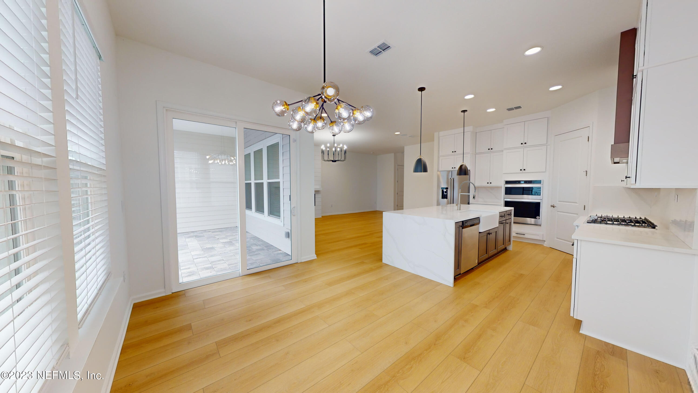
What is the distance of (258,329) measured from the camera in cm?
209

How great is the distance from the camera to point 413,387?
150 cm

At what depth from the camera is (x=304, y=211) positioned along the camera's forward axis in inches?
154

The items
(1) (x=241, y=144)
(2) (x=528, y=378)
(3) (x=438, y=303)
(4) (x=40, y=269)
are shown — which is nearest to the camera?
(4) (x=40, y=269)

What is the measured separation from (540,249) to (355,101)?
4552mm

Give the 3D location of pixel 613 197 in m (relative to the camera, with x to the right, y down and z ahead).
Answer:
(3.92, 0.02, 3.42)

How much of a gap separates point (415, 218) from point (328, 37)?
245 cm

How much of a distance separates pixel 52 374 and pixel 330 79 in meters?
3.53

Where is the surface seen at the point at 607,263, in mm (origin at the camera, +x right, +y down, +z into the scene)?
(2108, 542, 1884)

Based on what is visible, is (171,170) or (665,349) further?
(171,170)

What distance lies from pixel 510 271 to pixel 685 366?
183 centimetres

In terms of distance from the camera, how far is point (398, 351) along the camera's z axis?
5.97 ft

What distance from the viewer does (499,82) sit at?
341 centimetres

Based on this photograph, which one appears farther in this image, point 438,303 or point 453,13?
point 438,303

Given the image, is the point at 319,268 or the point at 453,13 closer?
the point at 453,13

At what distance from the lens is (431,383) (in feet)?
5.03

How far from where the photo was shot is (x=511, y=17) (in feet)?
6.95

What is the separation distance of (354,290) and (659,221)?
3.46m

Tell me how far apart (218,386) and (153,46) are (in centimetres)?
334

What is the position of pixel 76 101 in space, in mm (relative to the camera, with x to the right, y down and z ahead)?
(-1522, -532, 1293)

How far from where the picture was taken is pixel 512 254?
4.26m

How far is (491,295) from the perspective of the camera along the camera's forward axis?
2.72m

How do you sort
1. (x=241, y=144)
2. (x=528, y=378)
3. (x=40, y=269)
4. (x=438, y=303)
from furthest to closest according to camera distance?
1. (x=241, y=144)
2. (x=438, y=303)
3. (x=528, y=378)
4. (x=40, y=269)
